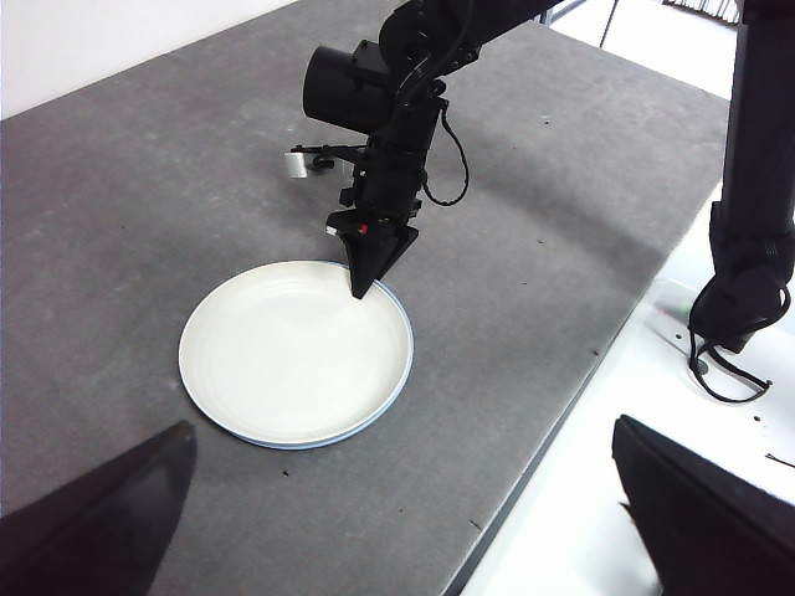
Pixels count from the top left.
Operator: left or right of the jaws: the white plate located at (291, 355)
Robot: Left
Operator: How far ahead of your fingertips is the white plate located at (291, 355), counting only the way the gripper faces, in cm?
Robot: 37.6 cm
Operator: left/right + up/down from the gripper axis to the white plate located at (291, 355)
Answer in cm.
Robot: 11.1 cm left; 16.7 cm down
